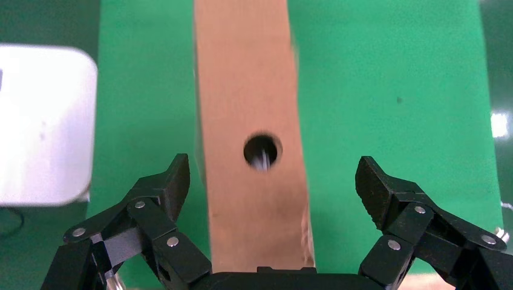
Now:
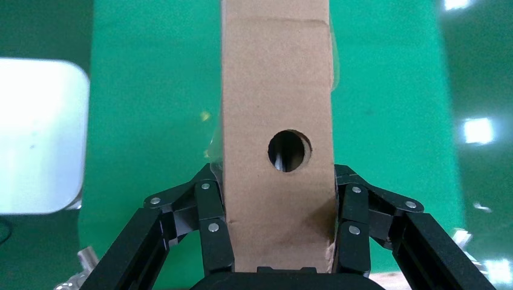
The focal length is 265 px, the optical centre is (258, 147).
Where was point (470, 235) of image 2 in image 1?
out of view
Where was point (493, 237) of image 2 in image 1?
out of view
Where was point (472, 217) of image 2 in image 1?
out of view
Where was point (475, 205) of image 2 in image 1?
out of view
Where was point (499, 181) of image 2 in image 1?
out of view
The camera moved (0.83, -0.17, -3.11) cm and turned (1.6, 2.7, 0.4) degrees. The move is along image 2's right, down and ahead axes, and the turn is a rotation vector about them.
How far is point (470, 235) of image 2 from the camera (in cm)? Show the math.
In image 1: out of view, so can't triangulate
Depth by eye ≈ 43.6 cm
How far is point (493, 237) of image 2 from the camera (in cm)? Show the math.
In image 1: out of view, so can't triangulate
Depth by eye ≈ 43.8 cm
